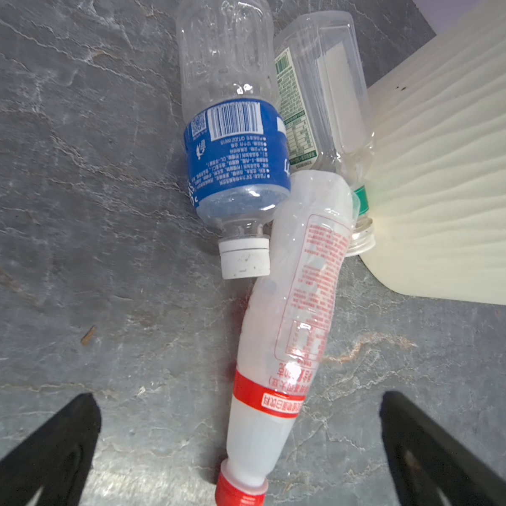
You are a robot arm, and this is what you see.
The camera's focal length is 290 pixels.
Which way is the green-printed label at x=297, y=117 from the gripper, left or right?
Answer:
With the gripper as reference, the green-printed label at x=297, y=117 sits to the right.
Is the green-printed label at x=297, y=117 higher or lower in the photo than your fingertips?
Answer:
In the photo, the green-printed label at x=297, y=117 appears higher than the fingertips.
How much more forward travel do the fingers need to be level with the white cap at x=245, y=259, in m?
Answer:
Depth-wise, along the approach, the white cap at x=245, y=259 lies in front of the fingers by 0.083 m.
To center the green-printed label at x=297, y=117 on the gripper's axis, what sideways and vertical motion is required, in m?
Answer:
The in-plane displacement from the gripper axis to the green-printed label at x=297, y=117 amounts to 0.049 m right and 0.075 m up.
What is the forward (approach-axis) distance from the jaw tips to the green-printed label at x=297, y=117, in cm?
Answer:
Only counting the approach direction, the green-printed label at x=297, y=117 is forward of the fingertip plane by 16.4 cm.
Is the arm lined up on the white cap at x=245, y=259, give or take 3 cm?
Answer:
yes
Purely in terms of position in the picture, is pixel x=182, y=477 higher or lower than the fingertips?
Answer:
Pixel x=182, y=477 is lower in the picture.
